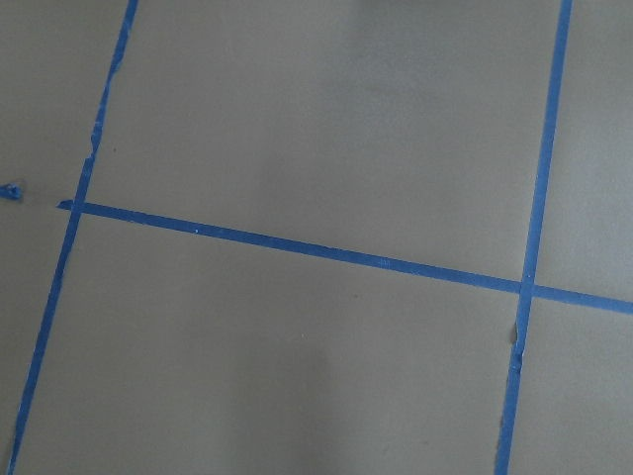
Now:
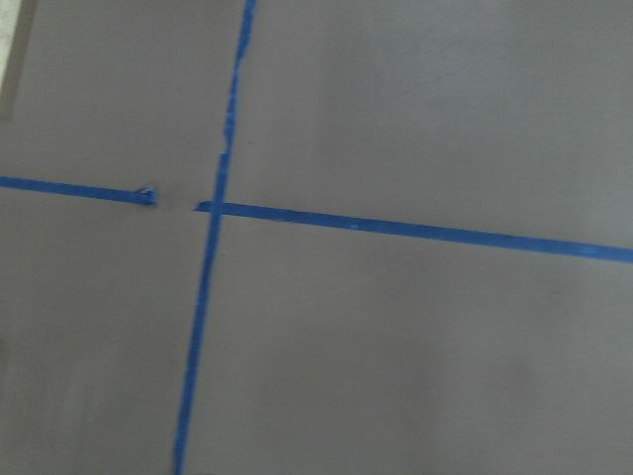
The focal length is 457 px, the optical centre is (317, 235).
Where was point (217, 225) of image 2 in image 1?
[76, 222]
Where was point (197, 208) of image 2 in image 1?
[59, 205]
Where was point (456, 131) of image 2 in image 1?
[290, 155]
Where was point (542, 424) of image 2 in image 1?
[336, 407]
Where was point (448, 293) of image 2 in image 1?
[271, 293]
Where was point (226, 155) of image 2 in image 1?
[91, 160]
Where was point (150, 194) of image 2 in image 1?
[16, 190]
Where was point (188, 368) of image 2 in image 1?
[37, 350]
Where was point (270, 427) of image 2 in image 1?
[106, 404]
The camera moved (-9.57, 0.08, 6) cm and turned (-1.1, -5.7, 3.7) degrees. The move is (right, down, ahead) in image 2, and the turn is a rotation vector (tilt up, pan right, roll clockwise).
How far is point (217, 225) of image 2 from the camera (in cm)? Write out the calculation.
Match in image 1: (76, 222)
Lens distortion: small
With the camera's turn undone = (76, 222) rotated by (1.1, 5.7, -3.7) degrees = (131, 227)
Parallax in x = 131 - 217 = -86 px
Pixels from centre = 131 - 317 = -186 px
Depth = (focal length · move right - pixels from centre · move ahead) / parallax = (457 · (-9.57) - (-186) · 6) / (-86) = (-4373.49 - (-1116)) / (-86) = -3257.49 / (-86) = 37.9 cm
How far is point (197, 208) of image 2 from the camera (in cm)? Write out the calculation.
Match in image 1: (59, 205)
Lens distortion: small
With the camera's turn undone = (59, 205) rotated by (1.1, 5.7, -3.7) degrees = (114, 212)
Parallax in x = 114 - 197 = -83 px
Pixels from centre = 114 - 317 = -203 px
Depth = (focal length · move right - pixels from centre · move ahead) / parallax = (457 · (-9.57) - (-203) · 6) / (-83) = (-4373.49 - (-1218)) / (-83) = -3155.49 / (-83) = 38.0 cm
